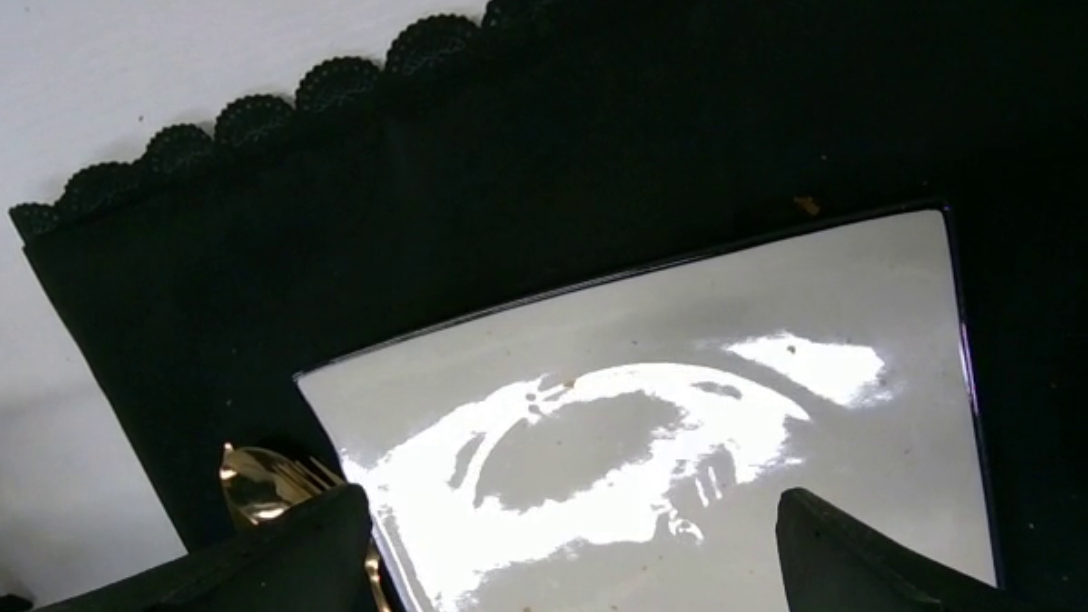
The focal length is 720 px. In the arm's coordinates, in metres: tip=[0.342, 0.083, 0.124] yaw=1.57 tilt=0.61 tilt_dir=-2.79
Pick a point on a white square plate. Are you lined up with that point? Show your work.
White square plate: pixel (727, 580)
Going straight down, the gripper lands at: (648, 386)
Error right in the picture ≈ 0.029 m
Error up in the picture ≈ -0.071 m
Picture right, in the arm's axes = (cos(yaw), sin(yaw)) = (cos(1.57), sin(1.57)) = (0.001, 1.000)
Picture up, in the arm's axes = (-sin(yaw), cos(yaw)) = (-1.000, 0.001)
Move = error right × picture right + error up × picture up = 0.029 × (0.001, 1.000) + (-0.071) × (-1.000, 0.001) = (0.071, 0.029) m
Target = tip + move = (0.342, 0.083) + (0.071, 0.029) = (0.413, 0.112) m
Length of the move = √(0.071² + 0.029²) = 0.077 m
Lined up (within 0.02 m)? 0.077 ≥ 0.02, so no
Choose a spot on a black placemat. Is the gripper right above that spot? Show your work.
Black placemat: pixel (545, 144)
Going straight down, the gripper lands at: (648, 386)
Error right in the picture ≈ -0.036 m
Error up in the picture ≈ 0.075 m
Picture right, in the arm's axes = (cos(yaw), sin(yaw)) = (cos(1.57), sin(1.57)) = (0.001, 1.000)
Picture up, in the arm's axes = (-sin(yaw), cos(yaw)) = (-1.000, 0.001)
Move = error right × picture right + error up × picture up = -0.036 × (0.001, 1.000) + 0.075 × (-1.000, 0.001) = (-0.075, -0.036) m
Target = tip + move = (0.342, 0.083) + (-0.075, -0.036) = (0.267, 0.047) m
Length of the move = √((-0.075)² + (-0.036)²) = 0.083 m
Lined up (within 0.02 m)? 0.083 ≥ 0.02, so no
